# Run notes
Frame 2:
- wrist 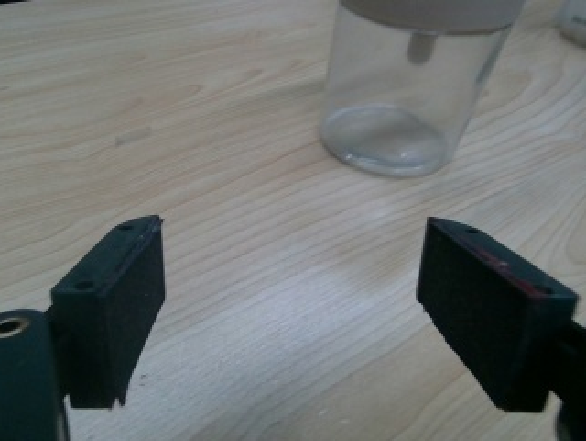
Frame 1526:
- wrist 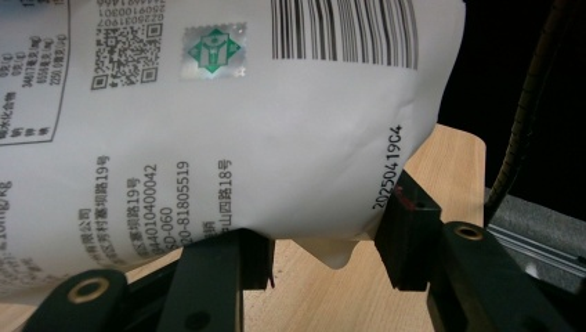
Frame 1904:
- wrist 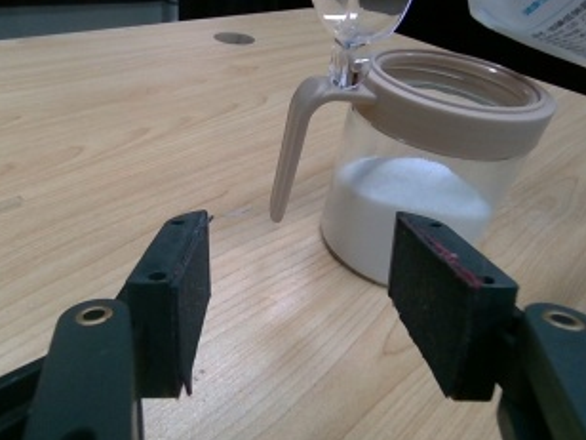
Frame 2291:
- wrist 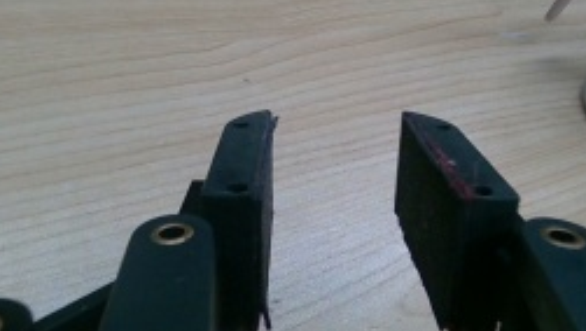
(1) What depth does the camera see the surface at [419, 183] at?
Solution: about 9.2 centimetres
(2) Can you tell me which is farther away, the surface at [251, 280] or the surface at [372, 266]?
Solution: the surface at [372, 266]
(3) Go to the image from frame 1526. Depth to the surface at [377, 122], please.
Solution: about 6.2 centimetres
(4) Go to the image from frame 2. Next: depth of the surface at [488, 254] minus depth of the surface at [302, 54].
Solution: about -23.7 centimetres
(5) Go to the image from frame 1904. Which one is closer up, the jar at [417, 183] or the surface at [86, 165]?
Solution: the jar at [417, 183]
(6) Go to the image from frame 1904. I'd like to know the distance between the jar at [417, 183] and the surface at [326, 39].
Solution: about 43.6 centimetres
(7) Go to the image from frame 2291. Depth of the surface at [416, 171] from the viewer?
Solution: about 9.3 centimetres
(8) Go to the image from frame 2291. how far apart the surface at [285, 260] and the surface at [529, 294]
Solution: about 9.4 centimetres
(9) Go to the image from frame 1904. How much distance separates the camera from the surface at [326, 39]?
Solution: about 54.7 centimetres
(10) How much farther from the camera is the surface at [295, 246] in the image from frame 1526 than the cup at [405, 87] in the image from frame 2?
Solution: 3.9 centimetres
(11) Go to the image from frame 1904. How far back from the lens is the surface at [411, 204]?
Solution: about 17.9 centimetres
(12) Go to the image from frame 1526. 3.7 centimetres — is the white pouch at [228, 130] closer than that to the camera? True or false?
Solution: false
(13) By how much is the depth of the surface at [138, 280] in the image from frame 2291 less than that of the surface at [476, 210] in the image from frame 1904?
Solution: 12.1 centimetres
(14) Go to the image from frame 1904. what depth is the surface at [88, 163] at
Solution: about 24.9 centimetres
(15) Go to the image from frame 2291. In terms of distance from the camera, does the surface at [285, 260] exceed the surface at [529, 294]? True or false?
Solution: true
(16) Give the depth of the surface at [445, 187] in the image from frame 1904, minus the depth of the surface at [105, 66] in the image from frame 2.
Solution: -10.9 centimetres
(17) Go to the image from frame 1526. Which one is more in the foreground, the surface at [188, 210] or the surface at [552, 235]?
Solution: the surface at [188, 210]
